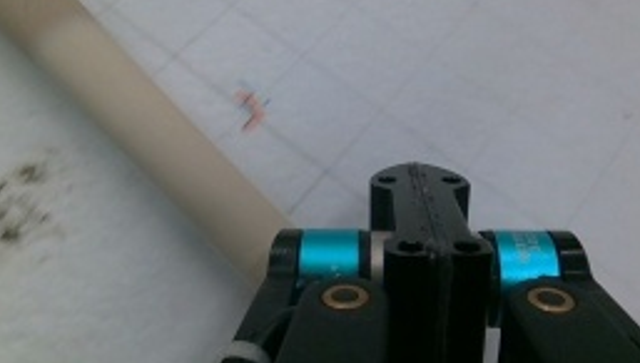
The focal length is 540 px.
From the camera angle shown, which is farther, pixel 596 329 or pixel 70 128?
pixel 70 128

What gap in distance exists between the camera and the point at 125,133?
0.408 ft

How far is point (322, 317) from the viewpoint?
0.066 meters

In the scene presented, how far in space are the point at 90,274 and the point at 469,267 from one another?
0.260ft

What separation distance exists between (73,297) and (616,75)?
13.1 cm

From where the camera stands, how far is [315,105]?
126 mm

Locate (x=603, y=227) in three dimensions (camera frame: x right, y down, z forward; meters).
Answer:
(0.061, 0.010, 0.111)

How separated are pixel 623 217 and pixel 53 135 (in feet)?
0.418

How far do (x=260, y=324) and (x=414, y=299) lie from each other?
0.83 inches

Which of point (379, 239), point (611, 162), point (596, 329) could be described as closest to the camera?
point (596, 329)

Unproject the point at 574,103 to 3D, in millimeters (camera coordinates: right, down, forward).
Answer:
(60, -18, 122)

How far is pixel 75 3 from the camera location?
14.0 centimetres

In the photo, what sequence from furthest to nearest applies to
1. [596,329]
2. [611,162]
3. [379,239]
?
[611,162], [379,239], [596,329]

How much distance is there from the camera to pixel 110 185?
12.1 cm

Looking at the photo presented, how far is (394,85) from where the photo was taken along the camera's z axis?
0.416 feet

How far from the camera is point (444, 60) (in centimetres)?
12.9

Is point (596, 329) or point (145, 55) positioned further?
point (145, 55)

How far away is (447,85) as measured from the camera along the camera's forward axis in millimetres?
126

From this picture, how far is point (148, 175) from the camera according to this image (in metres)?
0.121

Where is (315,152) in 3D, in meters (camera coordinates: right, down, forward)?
(-0.001, -0.006, 0.121)

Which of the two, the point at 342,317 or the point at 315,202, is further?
the point at 315,202

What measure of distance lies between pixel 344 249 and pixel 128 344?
0.054 meters

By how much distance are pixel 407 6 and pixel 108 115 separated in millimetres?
76
